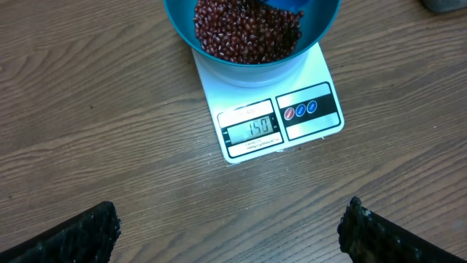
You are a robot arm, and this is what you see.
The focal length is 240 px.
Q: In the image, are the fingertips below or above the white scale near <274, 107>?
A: below
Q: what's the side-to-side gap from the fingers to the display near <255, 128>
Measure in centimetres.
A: right: 2.6
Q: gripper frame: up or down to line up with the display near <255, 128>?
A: down
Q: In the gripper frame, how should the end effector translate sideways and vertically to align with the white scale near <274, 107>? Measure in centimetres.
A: right: 4.9, then down: 2.6
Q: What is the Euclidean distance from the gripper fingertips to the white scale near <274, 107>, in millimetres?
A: 206
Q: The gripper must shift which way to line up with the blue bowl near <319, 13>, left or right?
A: right
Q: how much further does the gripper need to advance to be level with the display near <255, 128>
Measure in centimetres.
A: 18.6
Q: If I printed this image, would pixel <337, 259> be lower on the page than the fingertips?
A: yes
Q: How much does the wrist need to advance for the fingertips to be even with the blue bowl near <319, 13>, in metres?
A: 0.202
